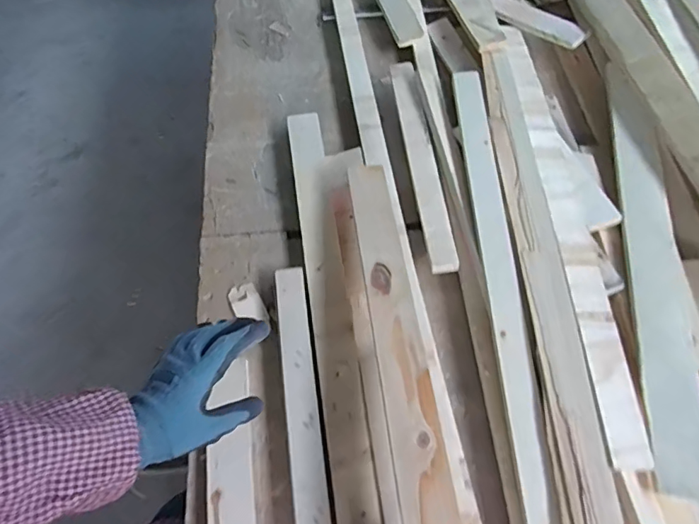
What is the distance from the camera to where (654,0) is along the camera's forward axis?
0.808 metres

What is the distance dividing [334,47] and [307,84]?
0.104 metres

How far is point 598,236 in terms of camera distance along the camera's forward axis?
0.668 meters

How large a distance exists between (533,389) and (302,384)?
0.264 meters

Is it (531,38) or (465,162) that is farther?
(531,38)

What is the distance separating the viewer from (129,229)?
1.391m

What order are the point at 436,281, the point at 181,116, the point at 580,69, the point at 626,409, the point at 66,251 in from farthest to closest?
1. the point at 181,116
2. the point at 66,251
3. the point at 580,69
4. the point at 436,281
5. the point at 626,409

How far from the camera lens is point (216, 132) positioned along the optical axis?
789 millimetres

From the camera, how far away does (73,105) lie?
162.4 cm

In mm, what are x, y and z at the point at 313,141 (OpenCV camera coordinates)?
(-56, -190, 758)

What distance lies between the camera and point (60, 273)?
52.32 inches

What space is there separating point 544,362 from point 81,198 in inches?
53.87

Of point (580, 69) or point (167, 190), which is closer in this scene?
point (580, 69)

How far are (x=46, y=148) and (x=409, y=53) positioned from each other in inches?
50.10

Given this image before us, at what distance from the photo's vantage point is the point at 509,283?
0.607m

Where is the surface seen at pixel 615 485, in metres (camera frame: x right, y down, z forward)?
(0.280, 0.235, 0.507)

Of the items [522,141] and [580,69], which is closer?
[522,141]

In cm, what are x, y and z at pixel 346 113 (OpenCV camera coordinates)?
(-0.5, -24.8, 80.8)

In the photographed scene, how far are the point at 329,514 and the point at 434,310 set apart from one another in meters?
0.280

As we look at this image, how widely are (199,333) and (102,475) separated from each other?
0.142 metres

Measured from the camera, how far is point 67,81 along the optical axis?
1666 millimetres

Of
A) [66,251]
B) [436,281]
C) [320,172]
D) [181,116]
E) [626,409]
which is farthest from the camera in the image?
[181,116]

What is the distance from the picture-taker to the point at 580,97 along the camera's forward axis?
833 millimetres
